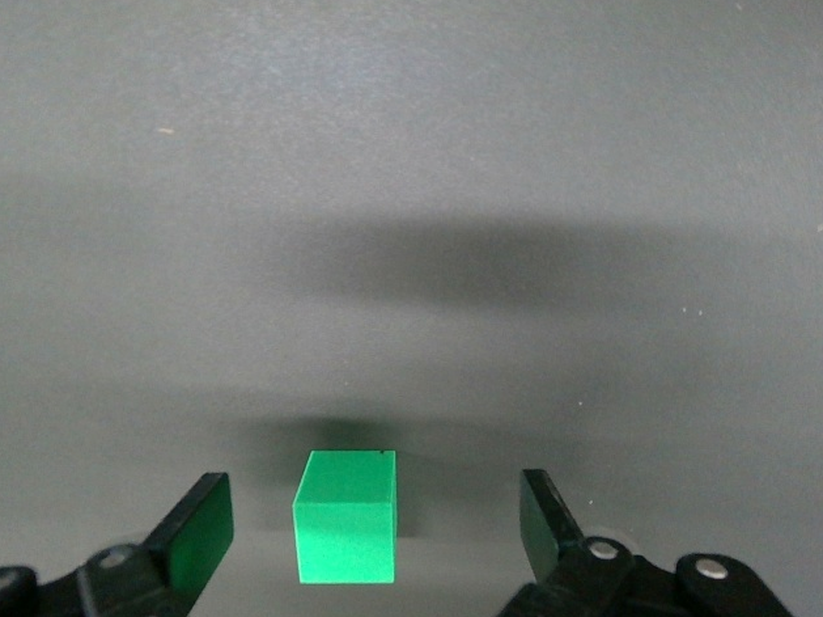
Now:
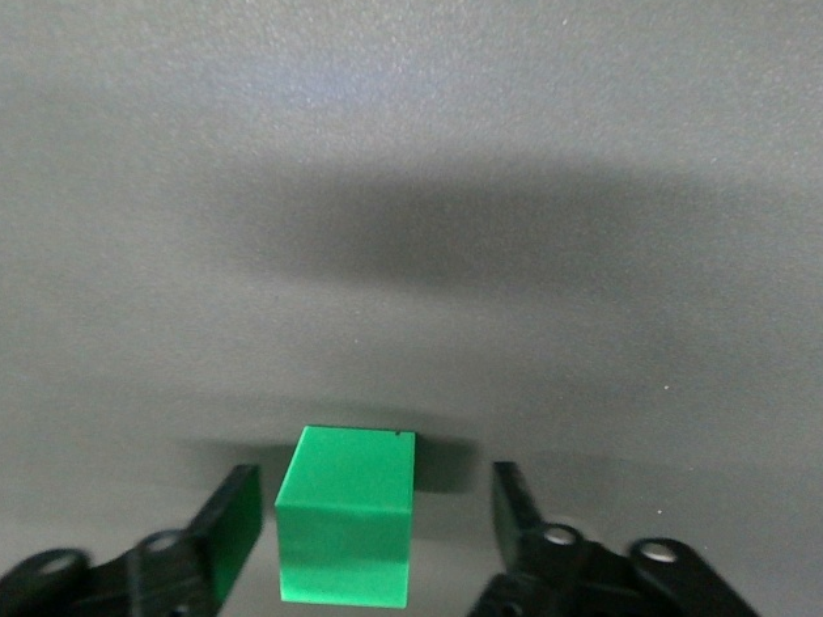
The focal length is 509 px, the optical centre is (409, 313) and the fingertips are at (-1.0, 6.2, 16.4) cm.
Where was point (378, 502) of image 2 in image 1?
[368, 501]
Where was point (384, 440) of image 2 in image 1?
[372, 457]
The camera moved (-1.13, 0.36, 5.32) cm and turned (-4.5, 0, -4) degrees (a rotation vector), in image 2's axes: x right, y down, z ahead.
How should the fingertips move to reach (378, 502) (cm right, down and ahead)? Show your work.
Same point in image 1: (368, 501)
Lens distortion: small
Without the rotation = (368, 501) rotated by (4.5, 0, 4) degrees = (358, 454)
Parallax in y = 454 - 502 = -48 px
Pixels from centre = 454 - 313 = 141 px
Depth = (focal length * move down - pixels from centre * move ahead) / parallax = (509 * 0.36 - 141 * 5.32) / (-48) = (183.24 - 750.12) / (-48) = -566.88 / (-48) = 11.8 cm
Right of the camera = (x - centre x) * depth / focal length = (378 - 409) * 11.8 / 509 = -0.7 cm
Down from the camera = (y - centre y) * depth / focal length = (502 - 313) * 11.8 / 509 = 4.4 cm
Offset = (right, down, depth) - fingertips = (-0.7, 4.4, 11.8) - (-1.0, 6.2, 16.4) = (0.3, -1.8, -4.6) cm
Between the fingers? no
